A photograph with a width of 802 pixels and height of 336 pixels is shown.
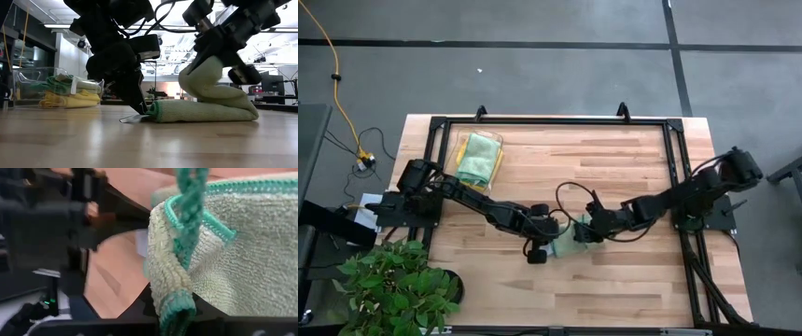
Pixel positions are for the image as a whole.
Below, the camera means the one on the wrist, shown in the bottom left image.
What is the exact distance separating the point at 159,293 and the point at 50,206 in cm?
10.7

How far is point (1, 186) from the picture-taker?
0.115 metres

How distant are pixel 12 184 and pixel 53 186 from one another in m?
0.026

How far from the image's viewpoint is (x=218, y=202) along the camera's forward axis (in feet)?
0.428

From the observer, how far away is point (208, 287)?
152 mm

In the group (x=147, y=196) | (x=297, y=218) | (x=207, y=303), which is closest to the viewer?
(x=207, y=303)

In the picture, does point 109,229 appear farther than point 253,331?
Yes

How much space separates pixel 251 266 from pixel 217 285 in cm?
3.2

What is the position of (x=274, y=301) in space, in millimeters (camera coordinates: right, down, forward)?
(92, 36, 120)

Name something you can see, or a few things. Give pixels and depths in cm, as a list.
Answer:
- towel [179,309]: 6.7 cm

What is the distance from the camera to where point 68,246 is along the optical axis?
14.3 centimetres

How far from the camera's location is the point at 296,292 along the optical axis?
110mm

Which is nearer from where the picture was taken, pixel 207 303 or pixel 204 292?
pixel 207 303

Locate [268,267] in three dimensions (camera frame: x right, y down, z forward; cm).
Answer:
(8.6, 1.1, 11.9)

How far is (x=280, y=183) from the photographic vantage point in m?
0.104

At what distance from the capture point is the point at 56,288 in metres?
0.648

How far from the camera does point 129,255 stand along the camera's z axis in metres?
0.259

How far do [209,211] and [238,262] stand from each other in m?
0.047
